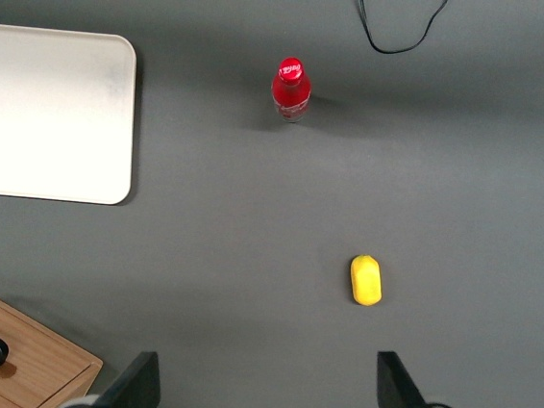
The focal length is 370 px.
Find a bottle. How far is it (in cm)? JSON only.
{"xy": [289, 84], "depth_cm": 42.3}
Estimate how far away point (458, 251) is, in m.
0.618
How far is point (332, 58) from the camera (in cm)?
58.8
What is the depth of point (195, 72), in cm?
59.1
